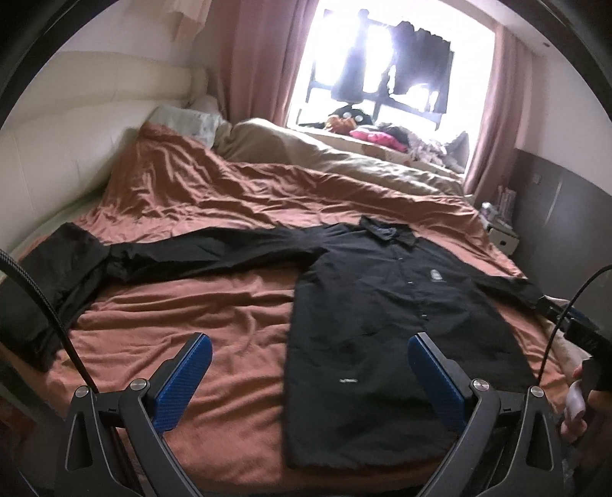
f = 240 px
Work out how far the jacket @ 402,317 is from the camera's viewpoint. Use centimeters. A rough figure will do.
39 cm

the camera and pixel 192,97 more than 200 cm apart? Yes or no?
no

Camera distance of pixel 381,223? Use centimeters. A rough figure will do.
75 cm

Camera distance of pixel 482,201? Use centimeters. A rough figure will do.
149 cm

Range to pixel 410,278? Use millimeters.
503 mm

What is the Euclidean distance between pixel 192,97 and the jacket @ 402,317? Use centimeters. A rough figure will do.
162 cm

